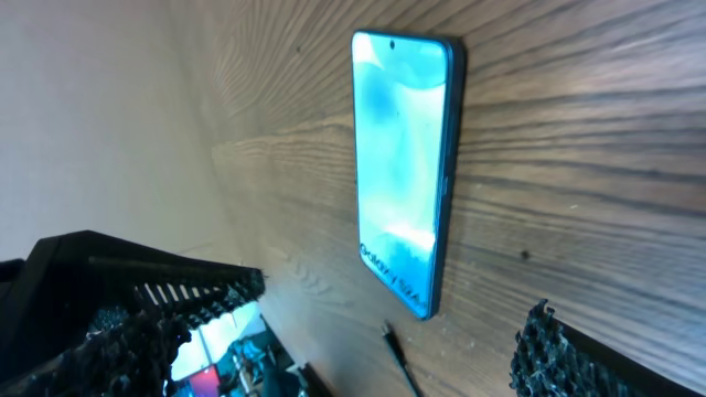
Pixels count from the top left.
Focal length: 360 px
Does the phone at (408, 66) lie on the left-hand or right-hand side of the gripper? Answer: right
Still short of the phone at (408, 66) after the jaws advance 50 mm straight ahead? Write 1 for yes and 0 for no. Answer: 1
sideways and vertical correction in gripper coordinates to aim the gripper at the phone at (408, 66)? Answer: right 26 mm; up 58 mm
